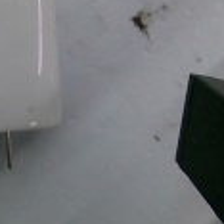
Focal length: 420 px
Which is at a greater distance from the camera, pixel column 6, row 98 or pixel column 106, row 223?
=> Pixel column 106, row 223
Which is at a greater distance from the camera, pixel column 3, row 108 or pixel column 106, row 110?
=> Pixel column 106, row 110
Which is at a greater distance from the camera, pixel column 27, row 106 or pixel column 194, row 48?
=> Pixel column 194, row 48
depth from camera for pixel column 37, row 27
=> 11.8 cm
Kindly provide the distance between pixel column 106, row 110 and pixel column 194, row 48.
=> 3.8 cm
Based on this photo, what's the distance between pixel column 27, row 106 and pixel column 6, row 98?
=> 0.7 cm
